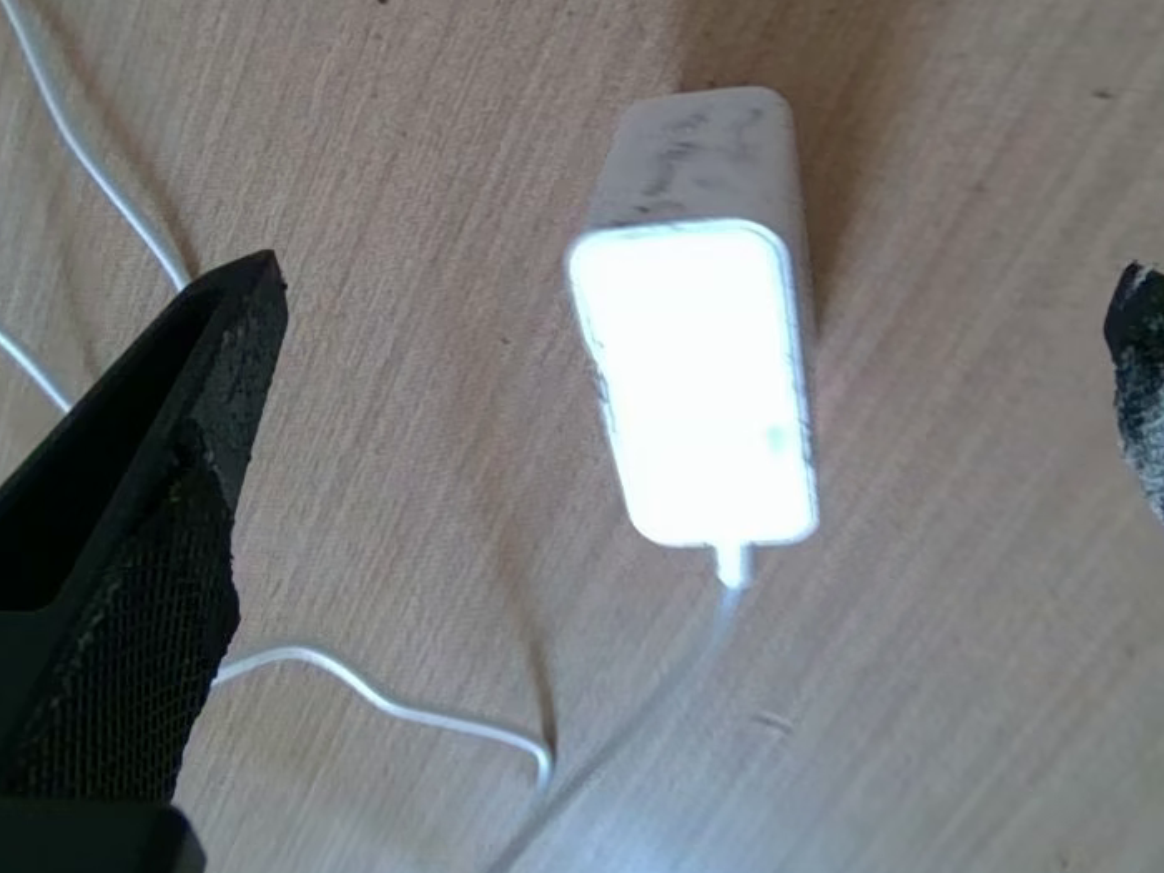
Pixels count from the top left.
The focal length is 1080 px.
Determine the physical width of the white perforated router at (692, 245).
1. 2.9 centimeters
2. 1.8 centimeters
-> 1. 2.9 centimeters
how long the white perforated router at (692, 245) is?
1. 60.4 centimeters
2. 7.3 centimeters
3. 29.8 centimeters
4. 14.7 centimeters
-> 2. 7.3 centimeters
